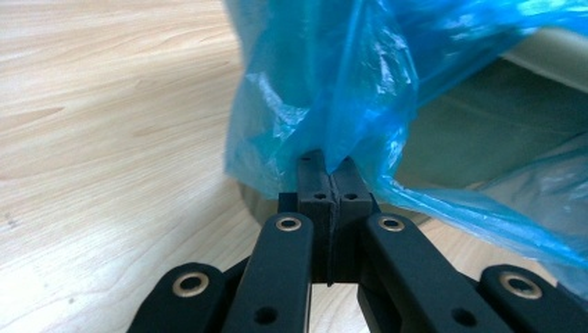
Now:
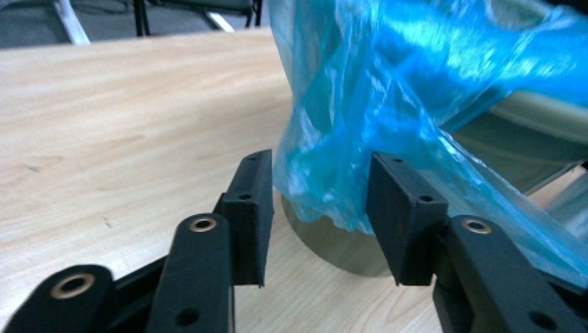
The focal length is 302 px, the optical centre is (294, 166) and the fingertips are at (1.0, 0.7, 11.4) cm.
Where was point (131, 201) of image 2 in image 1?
[44, 191]
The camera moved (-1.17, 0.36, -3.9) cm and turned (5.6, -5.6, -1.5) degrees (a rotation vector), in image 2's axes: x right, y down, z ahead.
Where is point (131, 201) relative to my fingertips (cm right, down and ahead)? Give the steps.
In image 1: (44, 191)
Lens distortion: small
Without the rotation = (44, 191) rotated by (-5.6, 5.6, 1.5) degrees = (87, 212)
Parallax in x = 87 - 131 = -44 px
Pixels from centre = 87 - 294 = -207 px
Depth = (focal length * move right - pixels from centre * move ahead) / parallax = (302 * (-1.17) - (-207) * (-3.9)) / (-44) = (-353.34 - 807.3) / (-44) = -1160.64 / (-44) = 26.4 cm
Right of the camera: about -14.4 cm
Down from the camera: about 3.1 cm
Offset = (right, down, depth) - fingertips = (-14.4, 3.1, 26.4) - (1.0, 0.7, 11.4) = (-15.4, 2.4, 15.0) cm
Would the fingertips close on that exact spot? no
